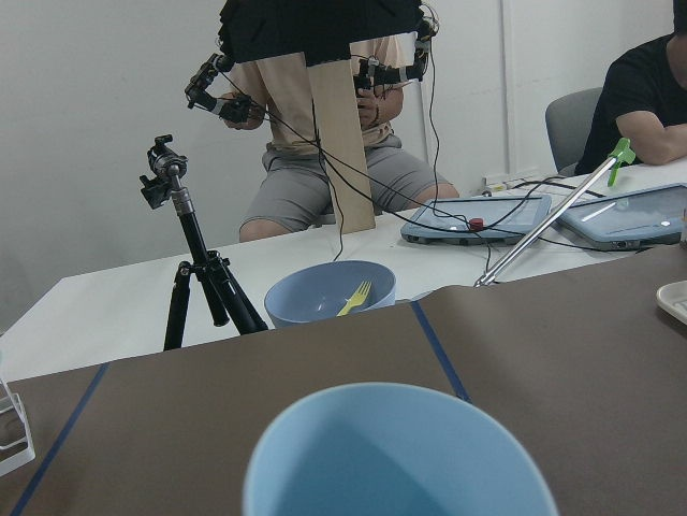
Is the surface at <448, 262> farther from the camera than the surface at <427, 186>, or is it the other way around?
The surface at <427, 186>.
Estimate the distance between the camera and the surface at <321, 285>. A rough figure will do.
32 inches.
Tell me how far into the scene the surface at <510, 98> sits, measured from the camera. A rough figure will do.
97 inches.
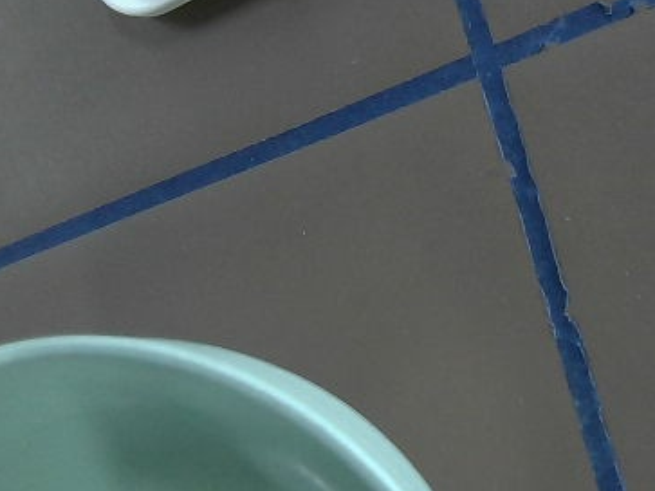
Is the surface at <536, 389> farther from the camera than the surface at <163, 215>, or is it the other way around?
The surface at <163, 215>.
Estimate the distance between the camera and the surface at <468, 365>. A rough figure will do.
13 inches.
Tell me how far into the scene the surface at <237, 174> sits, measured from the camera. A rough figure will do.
15 inches.
